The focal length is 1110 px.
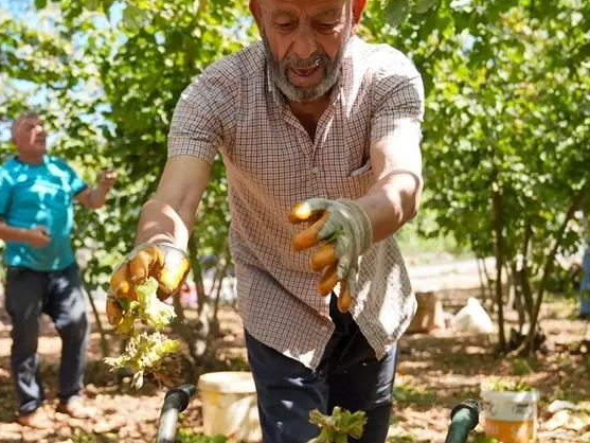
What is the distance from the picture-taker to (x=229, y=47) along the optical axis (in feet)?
24.8

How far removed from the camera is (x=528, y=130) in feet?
29.4

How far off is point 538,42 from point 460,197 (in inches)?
111

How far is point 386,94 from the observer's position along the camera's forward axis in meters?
2.76

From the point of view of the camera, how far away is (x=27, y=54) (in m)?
8.42

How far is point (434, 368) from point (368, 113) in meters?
6.85

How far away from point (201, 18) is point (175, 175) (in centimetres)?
470

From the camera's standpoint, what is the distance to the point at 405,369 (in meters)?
9.36

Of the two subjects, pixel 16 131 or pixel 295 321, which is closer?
pixel 295 321

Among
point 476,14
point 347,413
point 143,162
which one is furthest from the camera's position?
point 143,162

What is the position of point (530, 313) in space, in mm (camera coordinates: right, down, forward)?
(1964, 771, 9427)

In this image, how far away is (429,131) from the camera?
8232 mm

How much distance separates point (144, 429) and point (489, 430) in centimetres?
205

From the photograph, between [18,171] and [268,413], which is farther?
[18,171]

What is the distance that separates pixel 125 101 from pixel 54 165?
813 millimetres

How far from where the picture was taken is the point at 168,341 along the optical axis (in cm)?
237

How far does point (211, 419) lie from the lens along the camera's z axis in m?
6.26

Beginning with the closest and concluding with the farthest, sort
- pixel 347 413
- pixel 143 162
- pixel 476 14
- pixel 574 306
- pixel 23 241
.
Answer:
pixel 347 413 → pixel 476 14 → pixel 23 241 → pixel 143 162 → pixel 574 306

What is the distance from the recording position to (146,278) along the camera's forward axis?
7.21ft

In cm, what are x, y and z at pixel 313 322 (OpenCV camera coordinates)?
(5, 26, 285)

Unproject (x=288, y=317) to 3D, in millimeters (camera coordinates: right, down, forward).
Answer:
(-17, 246, 2848)

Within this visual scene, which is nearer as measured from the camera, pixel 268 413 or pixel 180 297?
pixel 268 413

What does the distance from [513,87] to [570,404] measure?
314 cm
